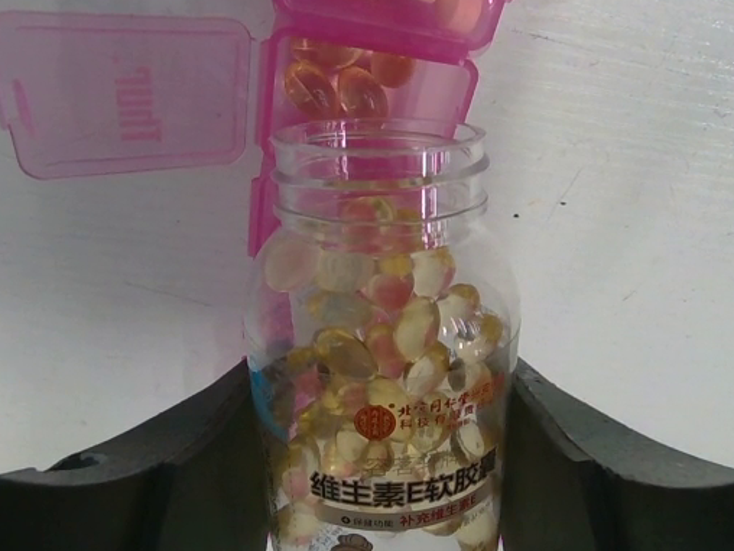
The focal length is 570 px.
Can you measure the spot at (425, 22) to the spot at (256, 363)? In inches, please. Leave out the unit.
2.7
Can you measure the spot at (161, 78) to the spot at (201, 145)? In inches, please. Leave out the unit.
0.7
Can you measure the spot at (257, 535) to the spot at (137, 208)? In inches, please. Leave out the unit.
3.2
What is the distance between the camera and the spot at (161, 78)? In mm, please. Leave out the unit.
120
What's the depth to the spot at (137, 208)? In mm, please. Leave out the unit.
142
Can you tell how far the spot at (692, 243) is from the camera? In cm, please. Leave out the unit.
16.1
